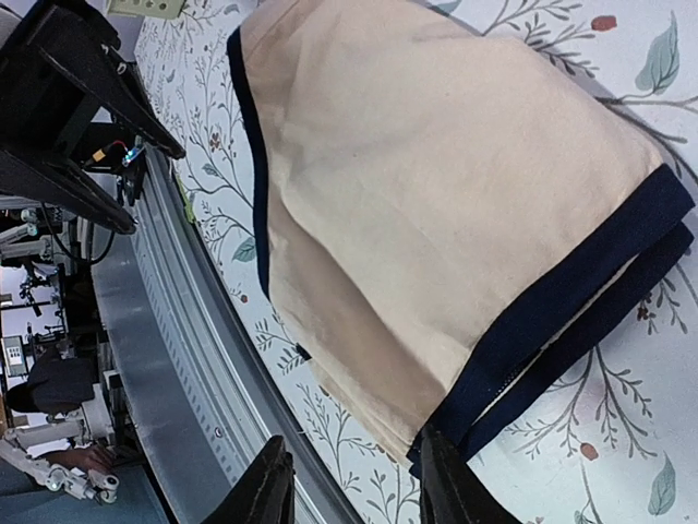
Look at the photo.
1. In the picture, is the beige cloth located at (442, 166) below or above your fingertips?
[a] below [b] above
[b]
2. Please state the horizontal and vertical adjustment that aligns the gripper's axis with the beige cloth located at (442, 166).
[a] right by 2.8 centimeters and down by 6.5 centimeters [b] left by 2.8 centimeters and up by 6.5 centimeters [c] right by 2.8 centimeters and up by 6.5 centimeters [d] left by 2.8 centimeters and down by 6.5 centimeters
[c]
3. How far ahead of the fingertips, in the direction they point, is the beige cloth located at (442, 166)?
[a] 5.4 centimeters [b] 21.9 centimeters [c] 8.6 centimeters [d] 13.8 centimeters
[a]
